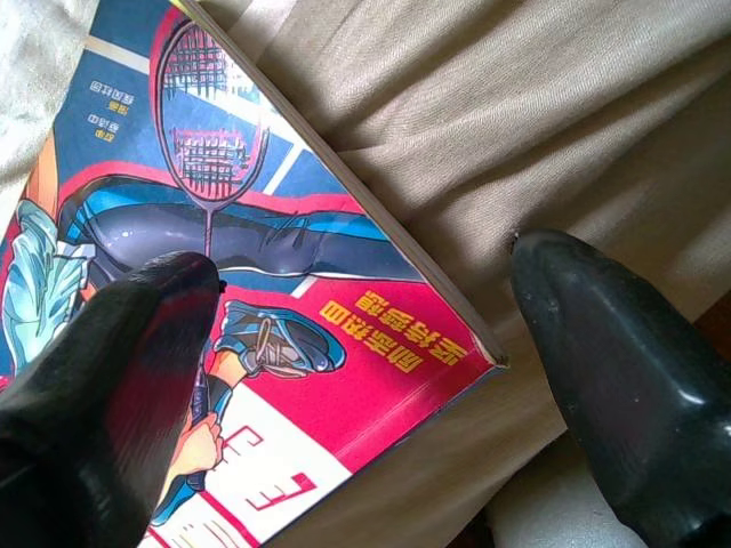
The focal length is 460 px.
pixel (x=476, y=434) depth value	14 cm
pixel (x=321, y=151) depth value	12 cm
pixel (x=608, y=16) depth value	9 cm
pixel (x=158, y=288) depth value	7 cm
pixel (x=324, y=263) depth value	12 cm
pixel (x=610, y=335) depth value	7 cm
